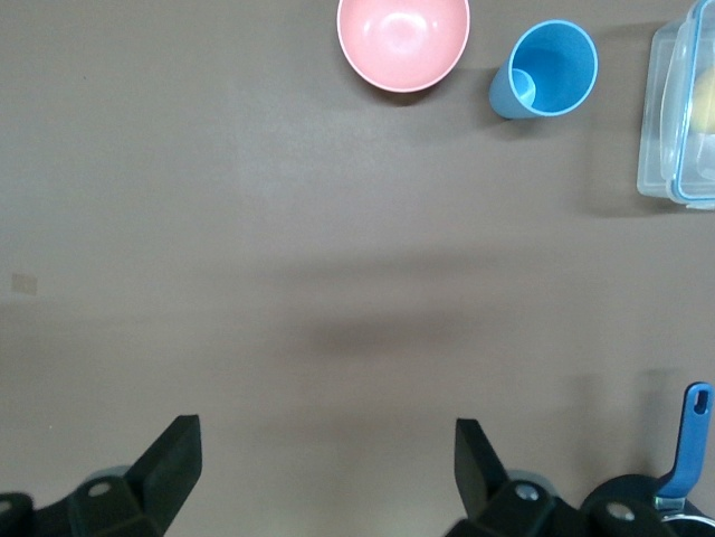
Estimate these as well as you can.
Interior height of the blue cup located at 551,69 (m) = 0.101
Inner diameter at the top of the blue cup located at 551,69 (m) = 0.077
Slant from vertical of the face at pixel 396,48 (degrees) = 86
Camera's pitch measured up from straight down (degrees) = 11
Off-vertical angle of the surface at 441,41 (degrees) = 48
